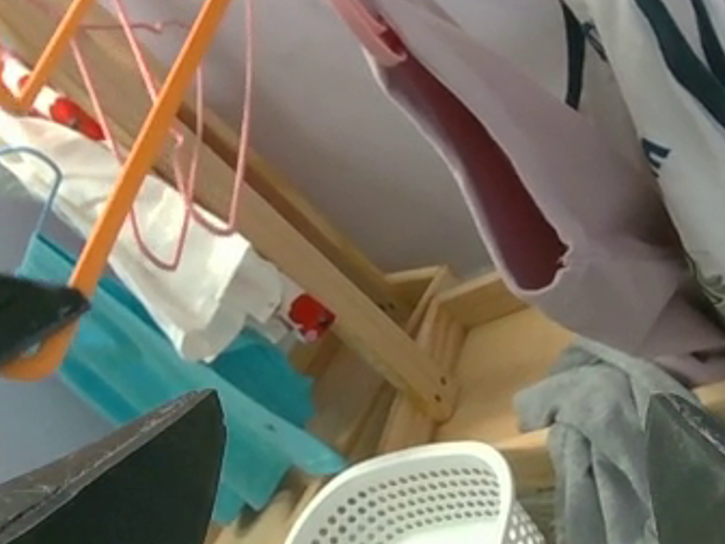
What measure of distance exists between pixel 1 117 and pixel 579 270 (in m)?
0.475

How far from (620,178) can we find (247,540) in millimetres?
627

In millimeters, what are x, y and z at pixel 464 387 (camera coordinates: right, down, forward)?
(101, 114, 826)

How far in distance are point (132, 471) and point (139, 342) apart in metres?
0.673

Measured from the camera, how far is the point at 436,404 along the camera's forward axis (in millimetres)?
801

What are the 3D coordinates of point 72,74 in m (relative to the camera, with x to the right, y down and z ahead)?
(-0.211, -0.144, 0.656)

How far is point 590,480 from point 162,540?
488mm

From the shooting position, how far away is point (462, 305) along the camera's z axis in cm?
87.4

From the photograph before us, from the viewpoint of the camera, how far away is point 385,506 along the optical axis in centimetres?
71.1

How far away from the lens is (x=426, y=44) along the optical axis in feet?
1.225

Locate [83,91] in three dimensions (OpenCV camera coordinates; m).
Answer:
(-0.204, -0.132, 0.657)

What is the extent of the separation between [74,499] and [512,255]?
0.326 metres

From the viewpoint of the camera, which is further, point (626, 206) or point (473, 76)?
point (626, 206)

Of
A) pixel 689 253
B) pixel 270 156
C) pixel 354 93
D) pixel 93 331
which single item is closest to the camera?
pixel 689 253

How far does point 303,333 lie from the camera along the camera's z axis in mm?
715

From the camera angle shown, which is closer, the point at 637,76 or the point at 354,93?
the point at 637,76

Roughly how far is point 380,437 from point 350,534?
0.426ft

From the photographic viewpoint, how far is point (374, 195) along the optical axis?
0.972m

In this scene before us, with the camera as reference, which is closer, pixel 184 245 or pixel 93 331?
pixel 184 245

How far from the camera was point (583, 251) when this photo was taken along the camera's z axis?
0.408 meters

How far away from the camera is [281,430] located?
2.460 feet

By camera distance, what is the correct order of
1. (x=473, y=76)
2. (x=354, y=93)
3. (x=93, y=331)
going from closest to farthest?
1. (x=473, y=76)
2. (x=93, y=331)
3. (x=354, y=93)

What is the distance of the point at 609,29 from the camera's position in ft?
1.294
